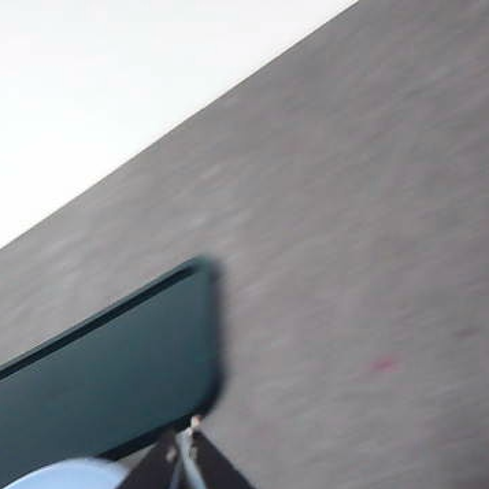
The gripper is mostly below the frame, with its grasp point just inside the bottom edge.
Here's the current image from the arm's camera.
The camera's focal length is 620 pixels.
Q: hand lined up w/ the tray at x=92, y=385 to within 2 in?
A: No
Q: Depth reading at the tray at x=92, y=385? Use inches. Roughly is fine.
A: Roughly 17 in from the viewpoint.
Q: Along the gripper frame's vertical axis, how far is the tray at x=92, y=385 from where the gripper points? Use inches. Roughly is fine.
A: Go 5 in down.
